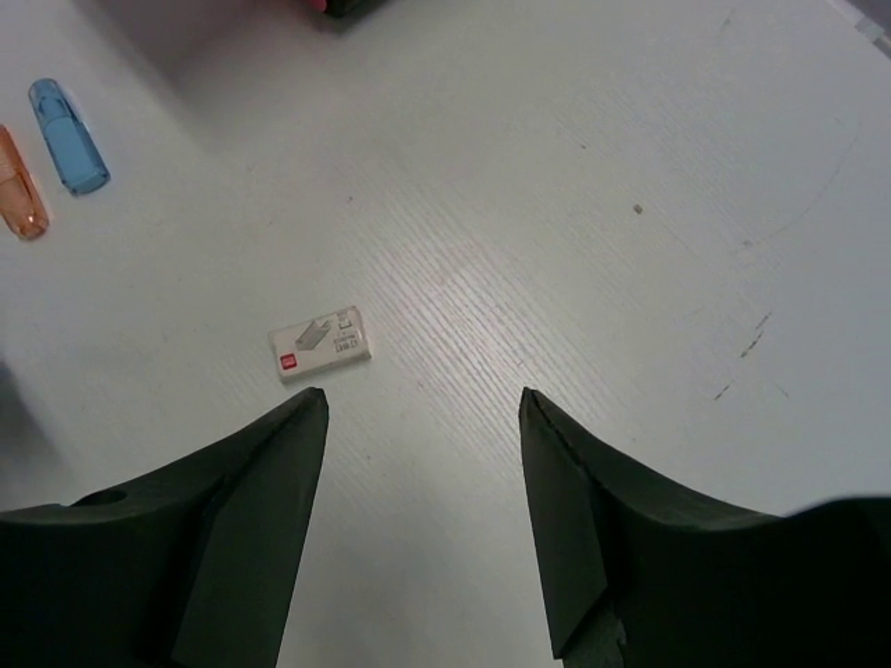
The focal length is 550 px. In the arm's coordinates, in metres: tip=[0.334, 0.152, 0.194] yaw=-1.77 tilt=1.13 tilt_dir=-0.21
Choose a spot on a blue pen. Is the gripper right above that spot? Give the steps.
Blue pen: pixel (81, 170)
Spot straight below the gripper: (429, 442)
Error right in the picture ≈ -0.224 m
Error up in the picture ≈ 0.166 m
Picture right, in the arm's axes = (cos(yaw), sin(yaw)) = (cos(-1.77), sin(-1.77)) = (-0.198, -0.980)
Picture up, in the arm's axes = (-sin(yaw), cos(yaw)) = (0.980, -0.198)
Move = error right * picture right + error up * picture up = -0.224 * (-0.198, -0.980) + 0.166 * (0.980, -0.198) = (0.207, 0.187) m
Target = tip + move = (0.334, 0.152) + (0.207, 0.187) = (0.541, 0.339) m
Distance to move = sqrt(0.207^2 + 0.187^2) = 0.279 m
Lined up (within 0.02 m)? 0.279 >= 0.02, so no
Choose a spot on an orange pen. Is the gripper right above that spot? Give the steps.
Orange pen: pixel (22, 212)
Spot straight below the gripper: (429, 442)
Error right in the picture ≈ -0.259 m
Error up in the picture ≈ 0.139 m
Picture right, in the arm's axes = (cos(yaw), sin(yaw)) = (cos(-1.77), sin(-1.77)) = (-0.198, -0.980)
Picture up, in the arm's axes = (-sin(yaw), cos(yaw)) = (0.980, -0.198)
Move = error right * picture right + error up * picture up = -0.259 * (-0.198, -0.980) + 0.139 * (0.980, -0.198) = (0.188, 0.226) m
Target = tip + move = (0.334, 0.152) + (0.188, 0.226) = (0.522, 0.378) m
Distance to move = sqrt(0.188^2 + 0.226^2) = 0.294 m
Lined up (within 0.02 m)? 0.294 >= 0.02, so no
